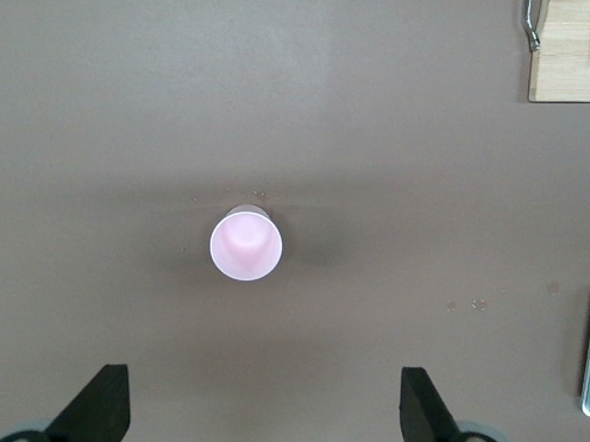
The distance separating the pink cup from the fingertips is 0.371 metres.
